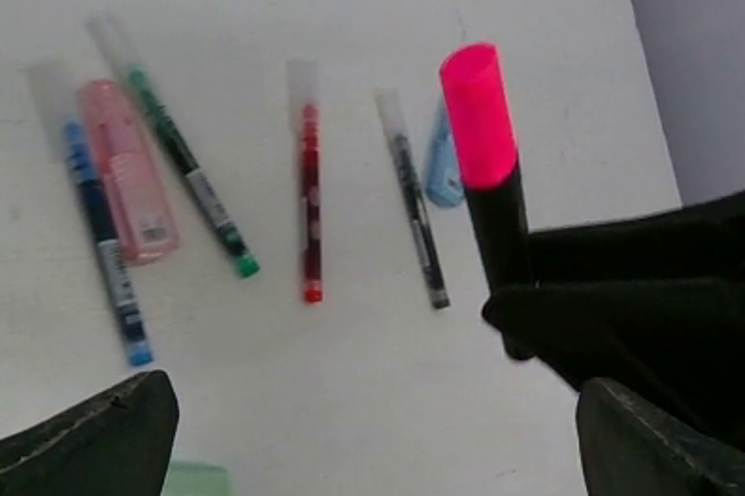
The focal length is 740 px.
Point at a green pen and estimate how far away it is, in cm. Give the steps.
Pixel: (104, 27)
Edges: (97, 15), (254, 273)
Span in pixels = √((254 − 97)² + (273 − 15)²) = 302 px
True span ≈ 14.3 cm
Depth = focal length × true span ÷ span in pixels = 740 × 14.3 ÷ 302 = 35.0 cm
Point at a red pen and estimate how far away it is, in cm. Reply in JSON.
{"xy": [302, 70], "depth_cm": 42.8}
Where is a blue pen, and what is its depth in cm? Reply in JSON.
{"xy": [55, 89], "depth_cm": 33.0}
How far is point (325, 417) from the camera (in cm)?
40.0
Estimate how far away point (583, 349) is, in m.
0.225
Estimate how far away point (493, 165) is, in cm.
20.5
